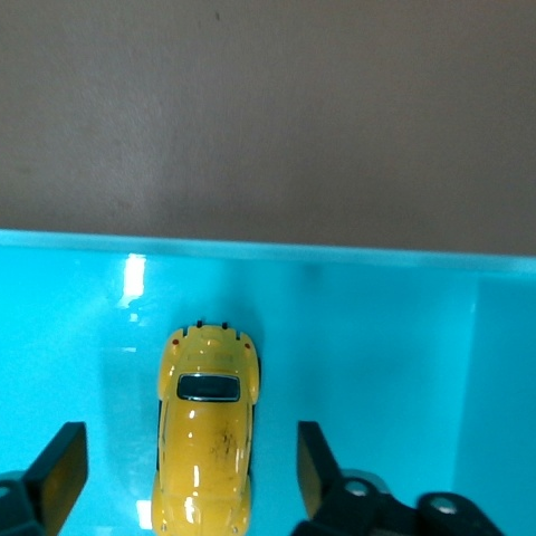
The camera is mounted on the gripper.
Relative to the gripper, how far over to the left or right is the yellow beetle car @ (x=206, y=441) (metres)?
right 0.006

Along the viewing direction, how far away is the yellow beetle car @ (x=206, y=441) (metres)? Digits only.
0.161

